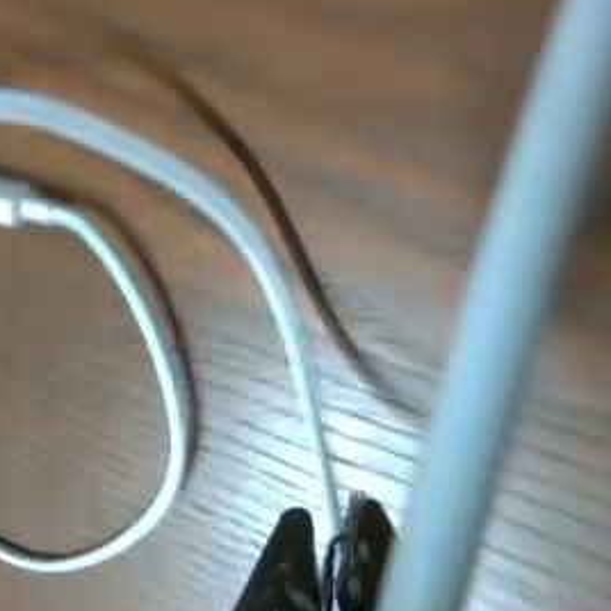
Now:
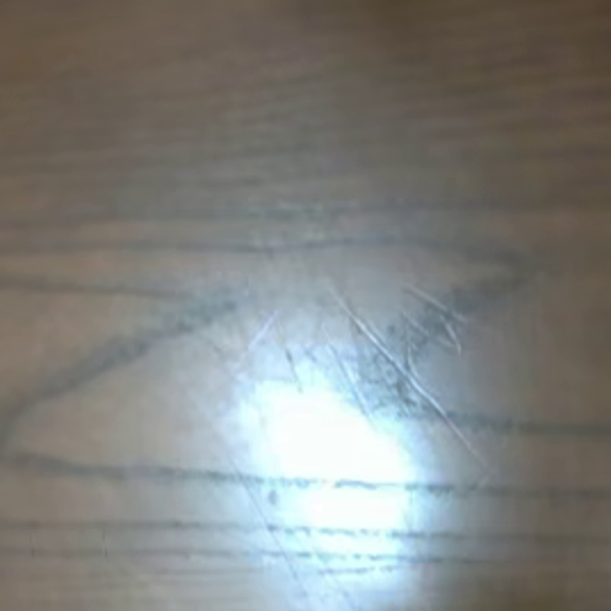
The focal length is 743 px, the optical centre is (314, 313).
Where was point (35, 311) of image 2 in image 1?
out of view
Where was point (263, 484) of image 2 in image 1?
out of view
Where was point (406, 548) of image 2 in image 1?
out of view
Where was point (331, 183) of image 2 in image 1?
out of view
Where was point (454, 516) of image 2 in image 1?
out of view
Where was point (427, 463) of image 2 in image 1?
out of view
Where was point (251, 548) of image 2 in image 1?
out of view
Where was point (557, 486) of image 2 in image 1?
out of view
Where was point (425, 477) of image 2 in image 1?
out of view
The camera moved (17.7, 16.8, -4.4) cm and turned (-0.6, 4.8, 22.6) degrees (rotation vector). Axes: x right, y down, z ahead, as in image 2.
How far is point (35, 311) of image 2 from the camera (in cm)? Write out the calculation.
Same point in image 1: out of view, so can't triangulate
Depth ~ 23.4 cm
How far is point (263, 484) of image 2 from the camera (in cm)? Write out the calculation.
Same point in image 1: out of view, so can't triangulate
Depth ~ 24.1 cm
